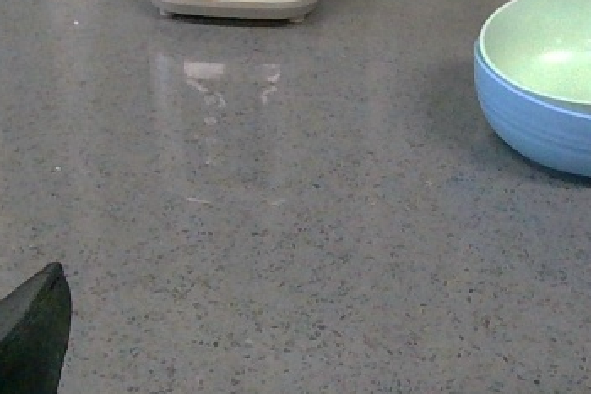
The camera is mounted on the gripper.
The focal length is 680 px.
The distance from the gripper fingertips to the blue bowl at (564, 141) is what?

roughly 28.7 cm

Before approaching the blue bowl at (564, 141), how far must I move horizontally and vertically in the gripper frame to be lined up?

14.0 cm to the right and 10.4 cm down

